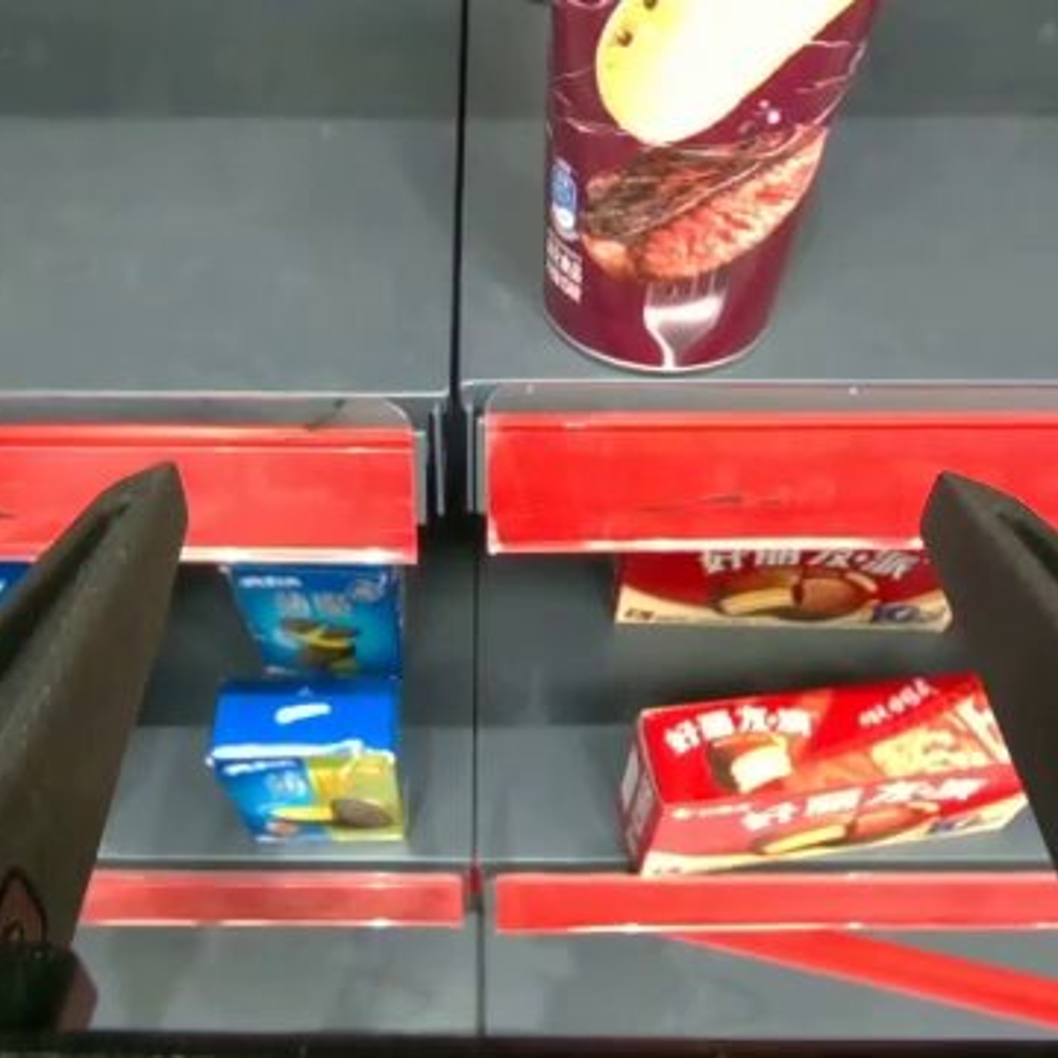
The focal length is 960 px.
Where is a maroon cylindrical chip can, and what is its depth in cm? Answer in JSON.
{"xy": [695, 83], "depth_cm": 21.3}
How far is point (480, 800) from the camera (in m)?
0.64
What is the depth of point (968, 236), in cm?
31.3
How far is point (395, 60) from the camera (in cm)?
37.4
